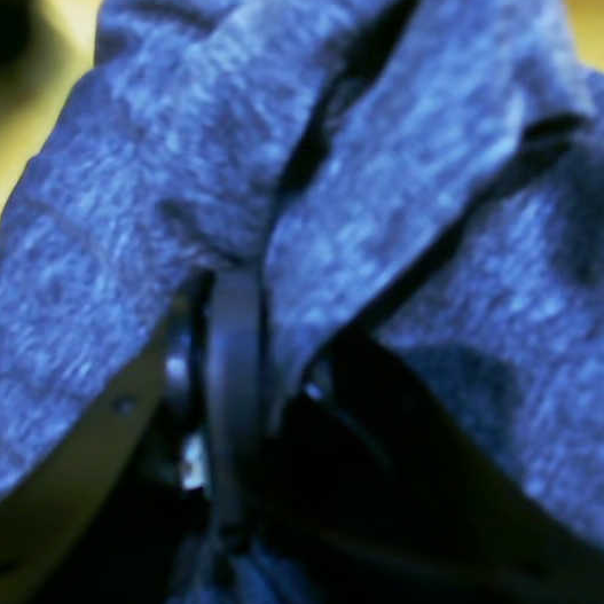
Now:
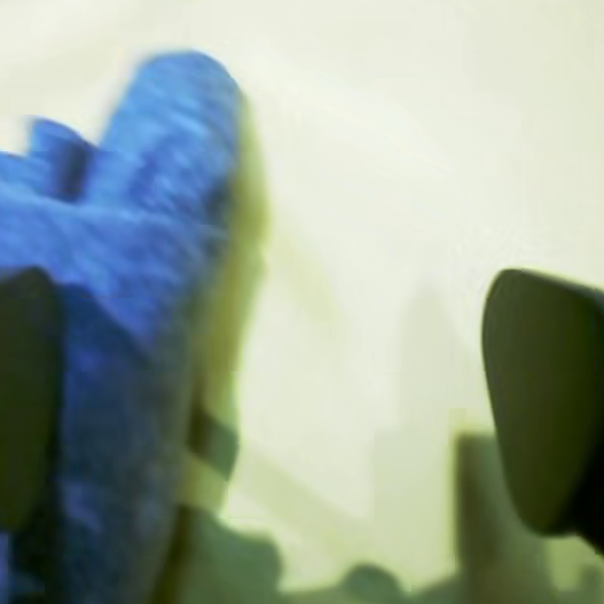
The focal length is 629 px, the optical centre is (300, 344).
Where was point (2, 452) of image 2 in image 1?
on the gripper
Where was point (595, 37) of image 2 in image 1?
out of view
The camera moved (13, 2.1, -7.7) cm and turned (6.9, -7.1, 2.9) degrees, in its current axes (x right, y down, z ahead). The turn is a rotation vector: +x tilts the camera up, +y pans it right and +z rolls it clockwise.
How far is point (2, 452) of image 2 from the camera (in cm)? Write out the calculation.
Match in image 1: it moves with the camera, so can't triangulate
Depth ≈ 8.2 cm
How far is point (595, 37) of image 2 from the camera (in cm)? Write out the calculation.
Match in image 1: out of view, so can't triangulate
Depth ≈ 13.3 cm
